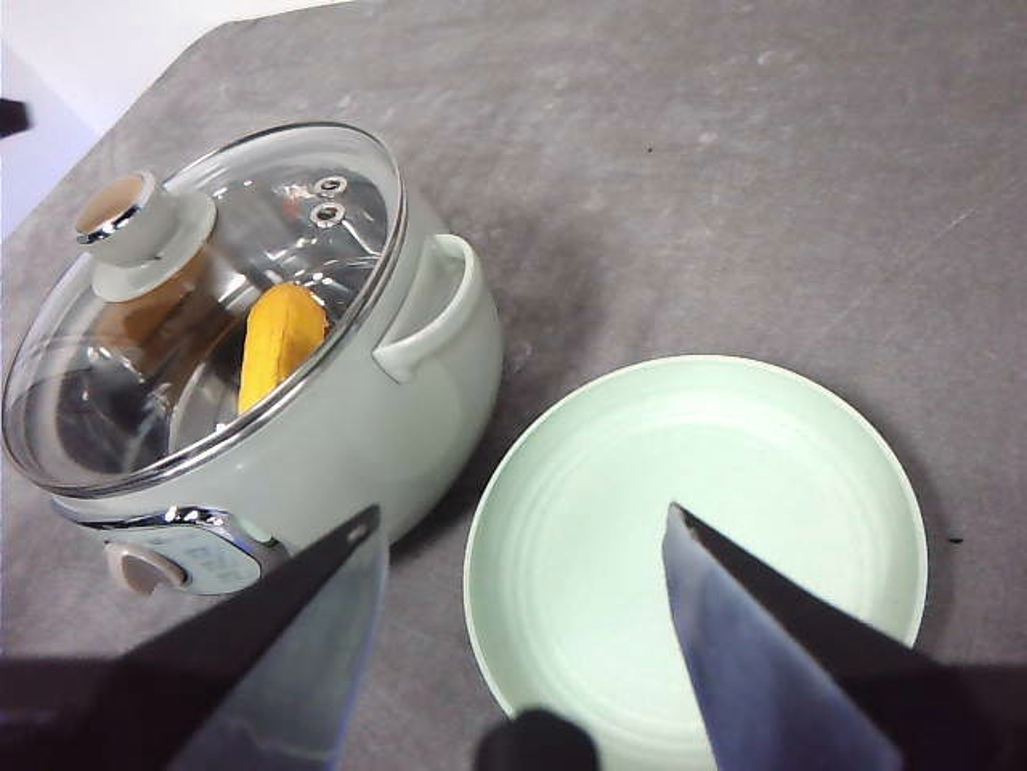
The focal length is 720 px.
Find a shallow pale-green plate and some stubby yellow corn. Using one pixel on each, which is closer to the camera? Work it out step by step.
Shallow pale-green plate: pixel (803, 482), depth: about 33.0 cm
Stubby yellow corn: pixel (281, 341), depth: about 40.9 cm
Compare the depths: 33.0 < 40.9
Closer: shallow pale-green plate
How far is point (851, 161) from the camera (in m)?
0.434
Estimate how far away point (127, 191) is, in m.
0.334
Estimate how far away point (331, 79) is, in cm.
78.1
